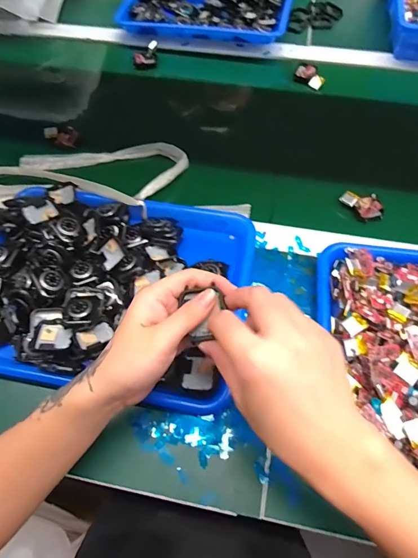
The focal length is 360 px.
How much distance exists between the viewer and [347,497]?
23.4 centimetres

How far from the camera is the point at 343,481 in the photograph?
23.1cm

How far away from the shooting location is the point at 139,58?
667 millimetres

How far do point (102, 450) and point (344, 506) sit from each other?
0.241 m

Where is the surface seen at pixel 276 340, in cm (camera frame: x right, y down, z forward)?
(4.3, 3.9, 22.9)

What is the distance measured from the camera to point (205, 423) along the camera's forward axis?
37.7cm

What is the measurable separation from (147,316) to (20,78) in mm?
778

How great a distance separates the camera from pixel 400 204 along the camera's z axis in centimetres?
54.6

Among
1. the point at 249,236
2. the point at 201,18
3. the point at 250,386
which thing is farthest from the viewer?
the point at 201,18

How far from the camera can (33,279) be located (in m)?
0.404

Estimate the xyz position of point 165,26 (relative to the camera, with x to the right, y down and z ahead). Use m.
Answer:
(-0.082, -0.473, 0.672)

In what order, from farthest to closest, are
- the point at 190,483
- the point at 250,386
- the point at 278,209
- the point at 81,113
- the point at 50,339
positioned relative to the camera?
the point at 81,113, the point at 278,209, the point at 50,339, the point at 190,483, the point at 250,386

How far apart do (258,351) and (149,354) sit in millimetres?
92

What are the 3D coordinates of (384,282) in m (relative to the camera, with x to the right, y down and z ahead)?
(0.195, 0.003, 0.397)

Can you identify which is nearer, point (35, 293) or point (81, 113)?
point (35, 293)

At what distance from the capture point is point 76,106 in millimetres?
914

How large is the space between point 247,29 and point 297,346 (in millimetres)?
656

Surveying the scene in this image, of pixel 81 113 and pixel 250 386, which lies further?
pixel 81 113

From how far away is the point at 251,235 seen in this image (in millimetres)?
452

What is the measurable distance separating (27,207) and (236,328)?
1.133 ft

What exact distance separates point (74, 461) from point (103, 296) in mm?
171

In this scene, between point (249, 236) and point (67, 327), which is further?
point (249, 236)

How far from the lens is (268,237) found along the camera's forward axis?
18.94 inches
